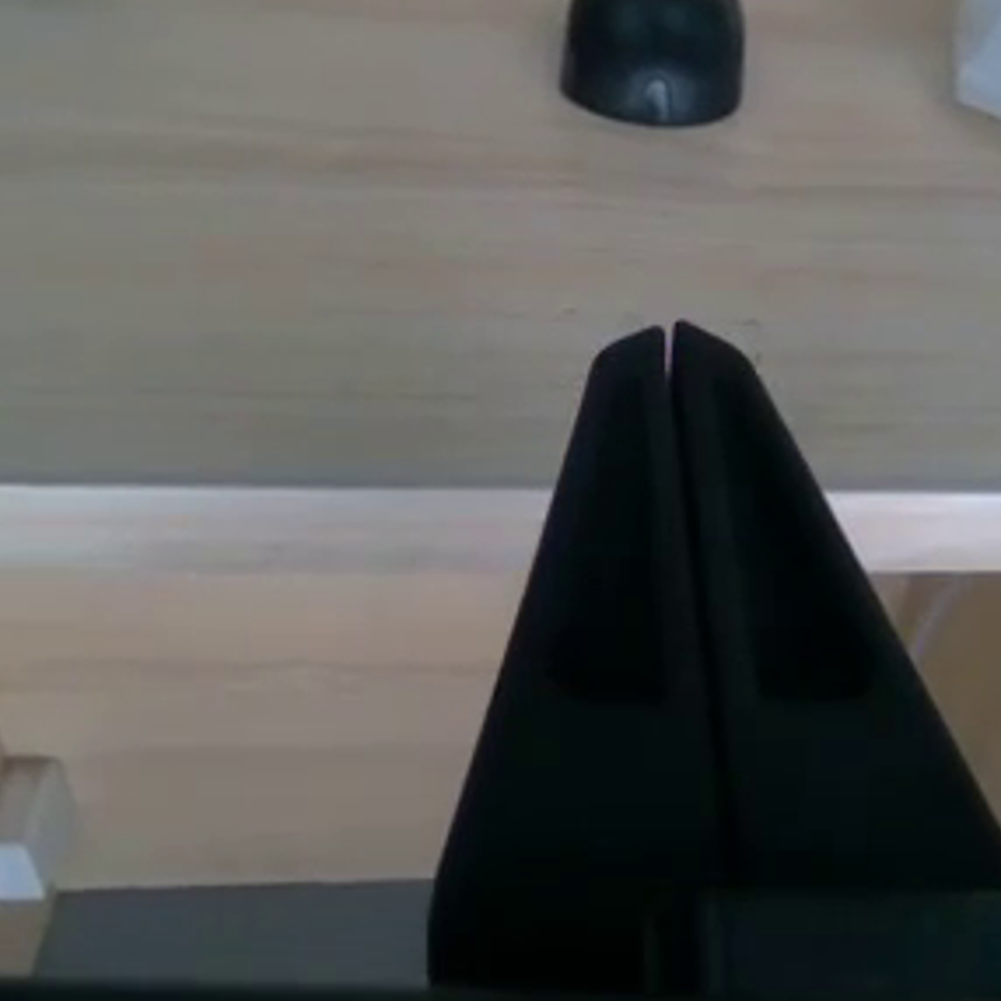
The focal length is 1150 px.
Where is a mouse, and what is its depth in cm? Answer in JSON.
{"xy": [652, 22], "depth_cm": 31.9}
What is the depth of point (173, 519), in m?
0.19
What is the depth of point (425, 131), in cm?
30.9
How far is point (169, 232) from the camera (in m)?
0.24
